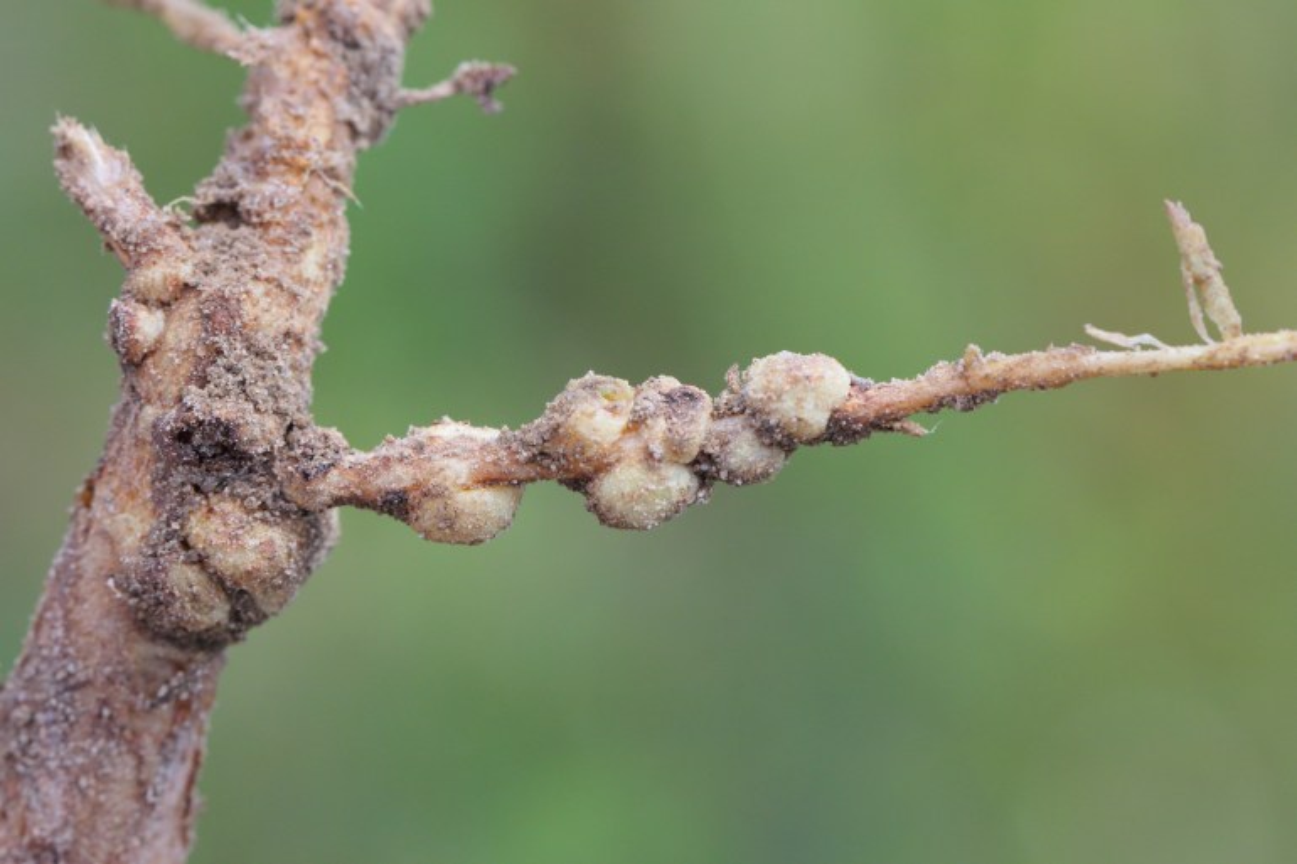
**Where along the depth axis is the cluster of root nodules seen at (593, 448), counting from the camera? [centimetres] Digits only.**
7.2

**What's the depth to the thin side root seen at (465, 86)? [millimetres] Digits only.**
89

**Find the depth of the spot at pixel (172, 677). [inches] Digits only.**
3.1

